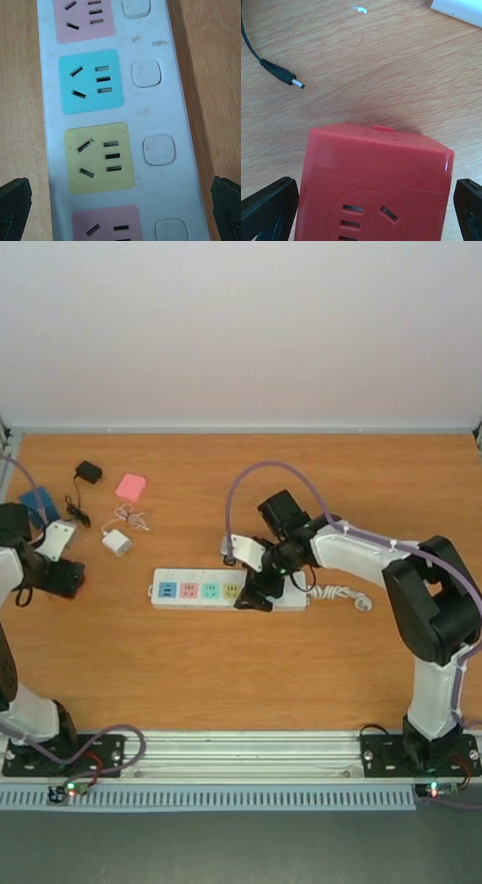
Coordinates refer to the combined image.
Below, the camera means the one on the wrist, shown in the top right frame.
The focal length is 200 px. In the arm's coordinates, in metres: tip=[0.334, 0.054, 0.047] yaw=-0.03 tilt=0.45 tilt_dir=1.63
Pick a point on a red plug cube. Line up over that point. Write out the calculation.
Red plug cube: at (376, 165)
Going straight down, the gripper lands at: (376, 188)
Gap right in the picture ≈ 0.000 m
Gap up in the picture ≈ 0.017 m
Picture right, in the arm's axes = (cos(yaw), sin(yaw)) = (cos(-0.03), sin(-0.03)) = (1.000, -0.030)
Picture up, in the arm's axes = (-sin(yaw), cos(yaw)) = (0.030, 1.000)
Move = gap right × picture right + gap up × picture up = 0.000 × (1.000, -0.030) + 0.017 × (0.030, 1.000) = (0.001, 0.017) m
Goal = tip + move = (0.334, 0.054) + (0.001, 0.017) = (0.335, 0.071) m
Distance to move = √(0.001² + 0.017²) = 0.017 m
Lined up before moving (within 0.02 m)? 0.017 < 0.02, so yes
